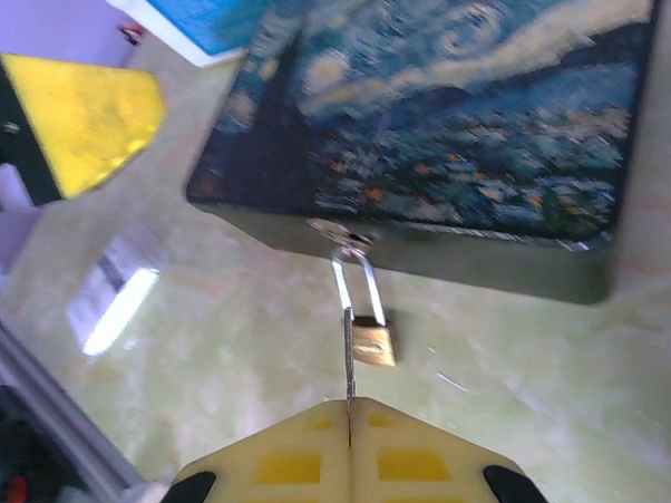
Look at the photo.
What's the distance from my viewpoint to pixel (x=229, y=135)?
Estimated at 11.1 in.
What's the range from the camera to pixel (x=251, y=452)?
It's roughly 2.7 in from the lens.
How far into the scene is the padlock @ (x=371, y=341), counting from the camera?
About 9.8 in.
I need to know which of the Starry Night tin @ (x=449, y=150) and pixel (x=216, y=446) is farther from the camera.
Pixel (x=216, y=446) is further away.
